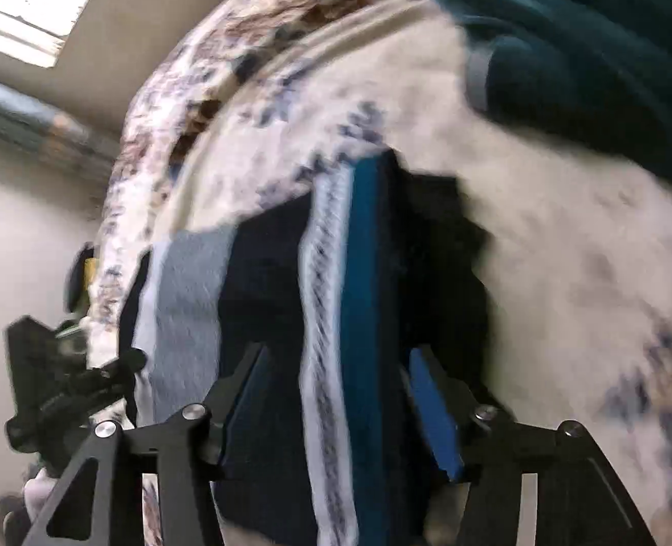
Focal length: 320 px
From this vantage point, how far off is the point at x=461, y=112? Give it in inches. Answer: ~9.9 inches.
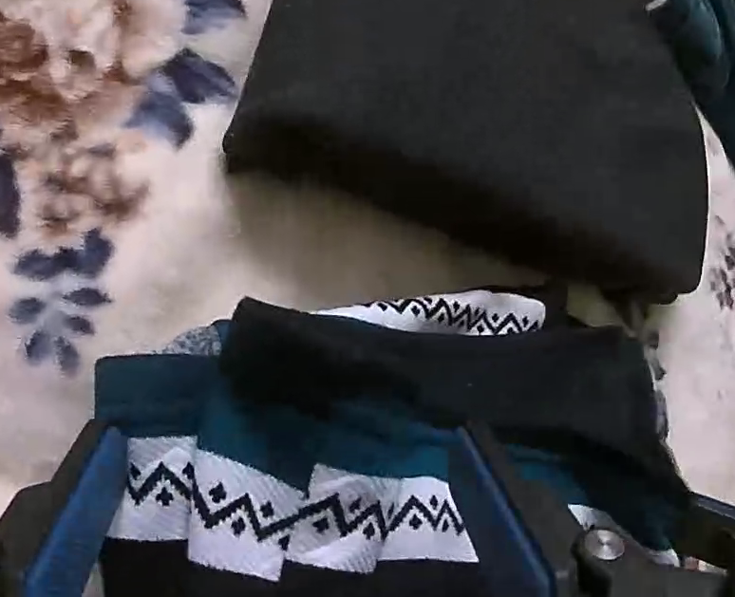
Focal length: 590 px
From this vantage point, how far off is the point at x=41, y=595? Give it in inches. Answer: ~2.5 inches.
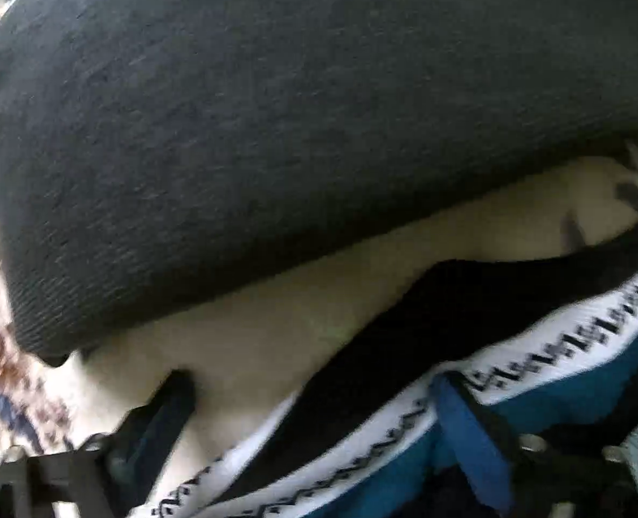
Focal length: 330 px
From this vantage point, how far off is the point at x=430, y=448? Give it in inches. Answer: ~3.3 inches.
